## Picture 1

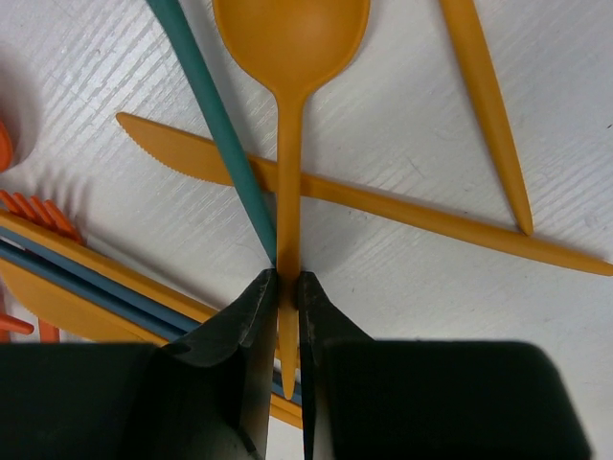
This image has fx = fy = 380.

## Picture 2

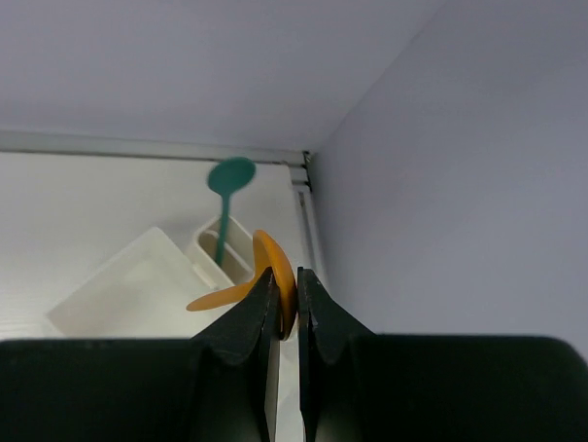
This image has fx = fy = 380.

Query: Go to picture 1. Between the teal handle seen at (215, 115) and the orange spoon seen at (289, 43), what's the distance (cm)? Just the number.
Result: 3.0
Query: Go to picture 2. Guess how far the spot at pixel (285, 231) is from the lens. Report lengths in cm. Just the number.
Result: 53.4
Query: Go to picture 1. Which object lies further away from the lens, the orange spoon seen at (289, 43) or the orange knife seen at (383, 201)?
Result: orange knife
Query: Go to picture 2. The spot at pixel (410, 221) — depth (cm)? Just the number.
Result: 42.7
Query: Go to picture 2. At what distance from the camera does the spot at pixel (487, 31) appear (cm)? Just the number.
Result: 33.5
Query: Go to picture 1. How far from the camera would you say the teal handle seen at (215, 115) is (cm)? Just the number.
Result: 11.4
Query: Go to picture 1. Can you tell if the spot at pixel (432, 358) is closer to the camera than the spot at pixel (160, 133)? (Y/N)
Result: Y.
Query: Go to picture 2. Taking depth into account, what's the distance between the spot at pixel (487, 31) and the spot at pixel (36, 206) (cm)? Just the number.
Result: 48.6
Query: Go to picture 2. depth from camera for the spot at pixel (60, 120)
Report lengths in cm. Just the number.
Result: 44.3
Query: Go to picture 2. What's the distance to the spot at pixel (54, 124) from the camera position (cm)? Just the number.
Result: 44.7
